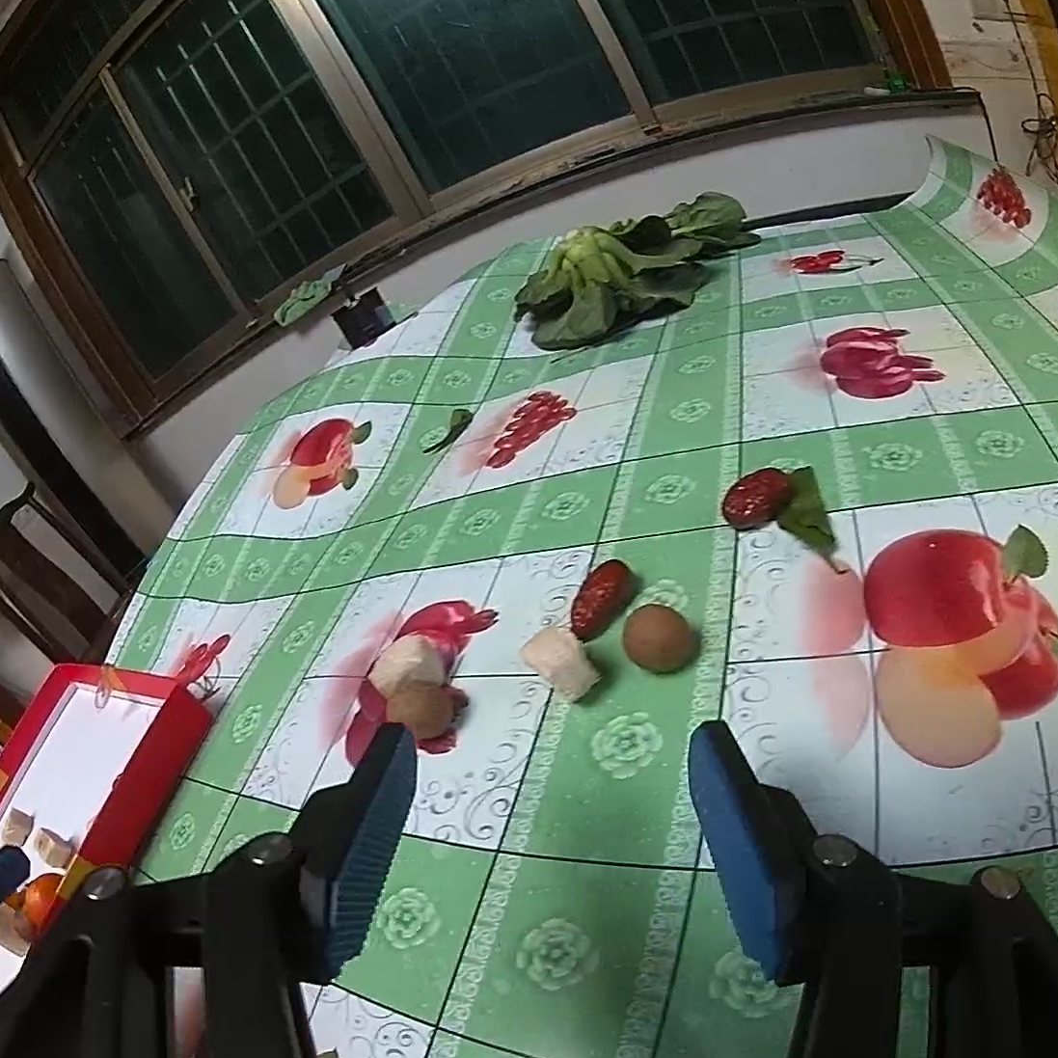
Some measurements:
With focus locked on the green leaf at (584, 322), does the brown round fruit at (660, 640) sit in front of the focus or behind the focus? In front of the focus.
If a fog effect that thickens with distance were added to this image, which of the brown round fruit at (660, 640) or the green leaf would look more washed out? The green leaf.
